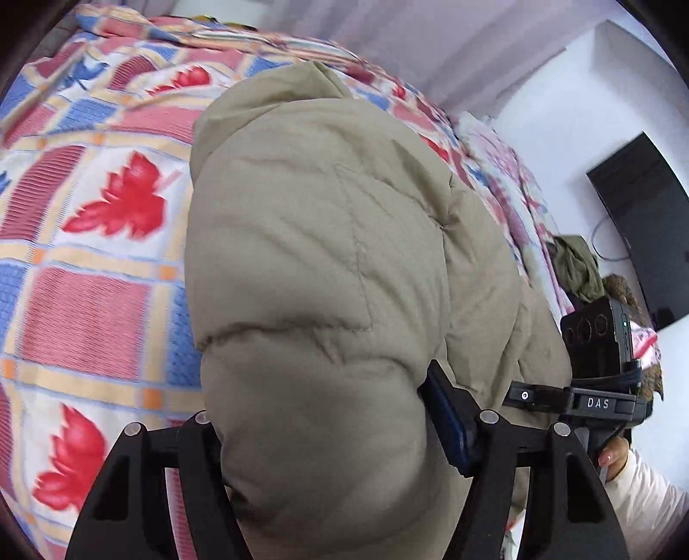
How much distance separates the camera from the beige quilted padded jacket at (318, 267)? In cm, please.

7.6

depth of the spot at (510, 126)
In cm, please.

89.4

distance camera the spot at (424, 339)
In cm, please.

9.0

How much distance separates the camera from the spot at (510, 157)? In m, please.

0.829

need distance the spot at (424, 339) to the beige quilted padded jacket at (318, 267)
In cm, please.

4.5

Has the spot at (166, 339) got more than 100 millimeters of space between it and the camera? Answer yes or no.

yes

